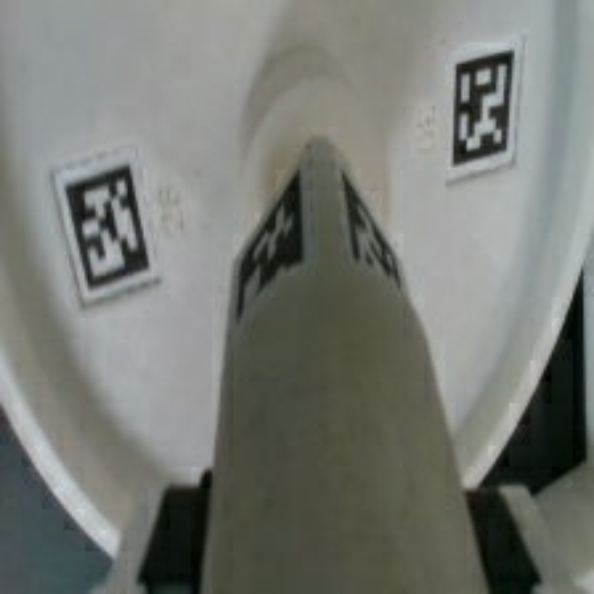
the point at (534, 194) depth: 17 cm.
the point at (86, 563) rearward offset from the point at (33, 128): 5 cm.
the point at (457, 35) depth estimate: 15 cm.
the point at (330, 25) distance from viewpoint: 14 cm.
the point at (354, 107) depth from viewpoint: 15 cm.
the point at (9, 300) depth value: 14 cm.
